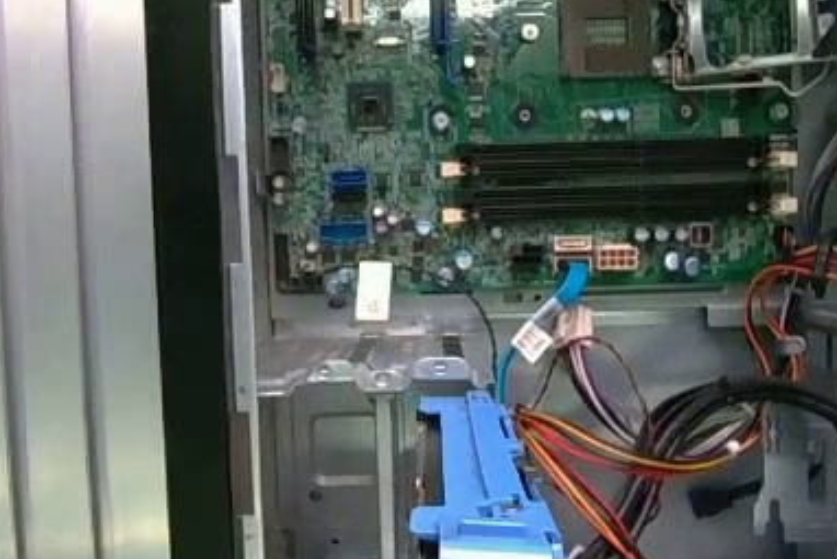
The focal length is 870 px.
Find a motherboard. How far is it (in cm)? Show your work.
Position in the image: (489, 119)
Opposite edges: (266, 25), (794, 25)
Span in the image = 794 - 266 = 528 px
Physical span ≈ 24.1 cm
Distance = focal length * physical span / span in the image = 870 * 24.1 / 528 = 39.7 cm
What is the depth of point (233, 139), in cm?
25.5
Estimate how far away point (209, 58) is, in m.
0.248
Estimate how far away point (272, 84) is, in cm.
39.8
